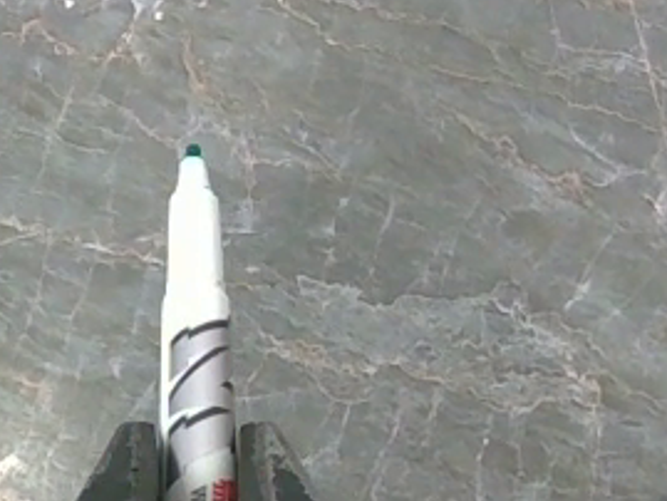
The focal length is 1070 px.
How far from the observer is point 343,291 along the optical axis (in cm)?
33.4

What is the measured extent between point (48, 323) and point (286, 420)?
0.080 meters

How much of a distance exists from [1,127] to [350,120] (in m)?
0.115

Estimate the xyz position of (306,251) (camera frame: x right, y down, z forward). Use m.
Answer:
(-0.009, 0.001, 0.338)

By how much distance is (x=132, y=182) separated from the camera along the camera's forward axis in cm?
34.3

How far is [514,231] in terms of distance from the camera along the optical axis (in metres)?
0.345

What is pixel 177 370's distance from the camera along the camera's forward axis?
0.144 metres

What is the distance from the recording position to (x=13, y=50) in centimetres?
35.8

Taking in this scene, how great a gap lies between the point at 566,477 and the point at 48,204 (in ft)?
0.591

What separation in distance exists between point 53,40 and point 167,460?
0.264m

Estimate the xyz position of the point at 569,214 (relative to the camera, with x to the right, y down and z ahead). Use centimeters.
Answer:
(7.3, -1.1, 34.8)

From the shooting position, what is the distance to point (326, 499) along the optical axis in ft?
1.021

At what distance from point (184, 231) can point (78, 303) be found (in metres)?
0.176

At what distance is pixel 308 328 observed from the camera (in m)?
0.330

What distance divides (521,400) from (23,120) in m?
0.183

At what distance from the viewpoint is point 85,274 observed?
13.05 inches

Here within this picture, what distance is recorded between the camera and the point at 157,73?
1.174 ft

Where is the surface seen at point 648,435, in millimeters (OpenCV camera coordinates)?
(92, 55, 324)
